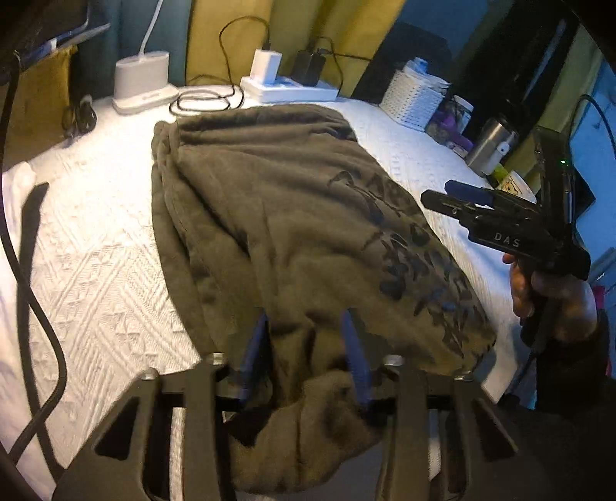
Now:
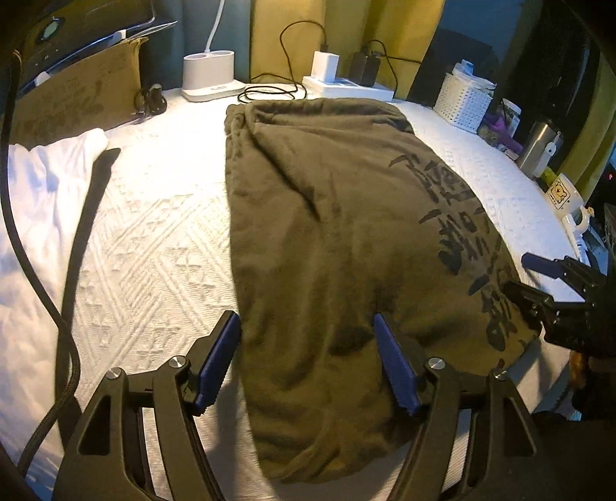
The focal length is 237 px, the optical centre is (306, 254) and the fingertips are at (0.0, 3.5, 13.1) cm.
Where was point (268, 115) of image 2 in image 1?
[196, 133]
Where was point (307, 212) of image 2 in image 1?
[240, 260]
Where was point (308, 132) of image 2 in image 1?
[238, 151]
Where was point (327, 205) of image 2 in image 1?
[262, 253]
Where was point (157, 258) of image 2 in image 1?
[96, 327]
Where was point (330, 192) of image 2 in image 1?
[263, 231]
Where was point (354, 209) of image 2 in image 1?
[290, 244]
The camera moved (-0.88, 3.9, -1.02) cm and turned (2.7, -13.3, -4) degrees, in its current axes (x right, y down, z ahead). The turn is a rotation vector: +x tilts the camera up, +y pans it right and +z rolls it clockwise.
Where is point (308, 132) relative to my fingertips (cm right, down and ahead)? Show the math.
Match in image 1: (238, 151)
Lens distortion: too large to triangulate
Depth ≈ 21.6 cm
Right of the camera ≈ 0.2 cm
Down from the camera ≈ -12.3 cm
Offset = (right, down, depth) - fingertips = (0.2, -12.3, 21.6) - (0.0, 3.5, 13.1) = (0.2, -15.8, 8.5) cm
Between the fingers? no
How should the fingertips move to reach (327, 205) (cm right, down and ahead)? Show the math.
Match in image 1: (262, 253)
Lens distortion: small
Corrected for the turn = (262, 253) rotated by (-2.7, 13.3, 4) degrees = (317, 263)
Disparity in y = 263 - 205 = 58 px
Pixels from centre = 263 - 254 = 9 px
Depth = (focal length * move down - pixels from centre * move ahead) / disparity = (237 * 3.9 - 9 * (-1.02)) / 58 = (924.3 - (-9.18)) / 58 = 933.48 / 58 = 16.1 cm
Right of the camera = (x - centre x) * depth / focal length = (327 - 306) * 16.1 / 237 = 1.4 cm
Down from the camera = (y - centre y) * depth / focal length = (205 - 254) * 16.1 / 237 = -3.3 cm
Offset = (right, down, depth) - fingertips = (1.4, -3.3, 16.1) - (0.0, 3.5, 13.1) = (1.4, -6.8, 3.0) cm
Between the fingers? no
